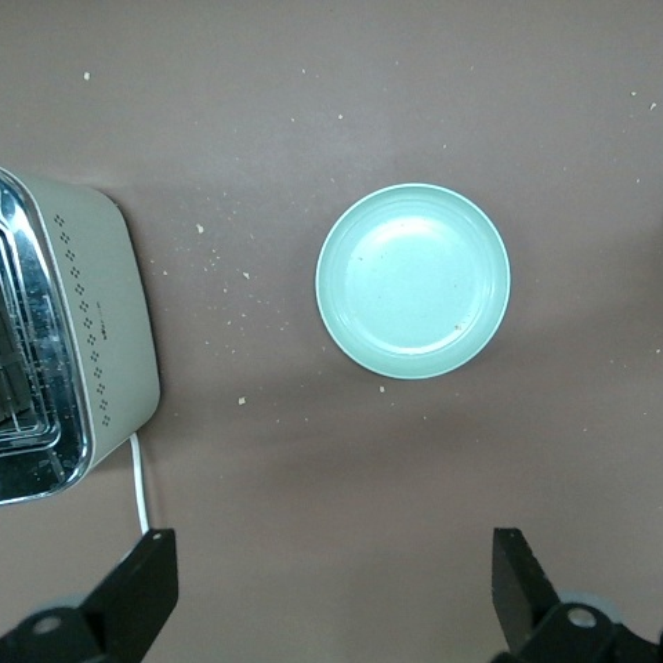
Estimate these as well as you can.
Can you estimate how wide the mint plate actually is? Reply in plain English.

Around 20.3 centimetres, I'd say.

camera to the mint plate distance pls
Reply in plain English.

Looks like 56.4 centimetres.

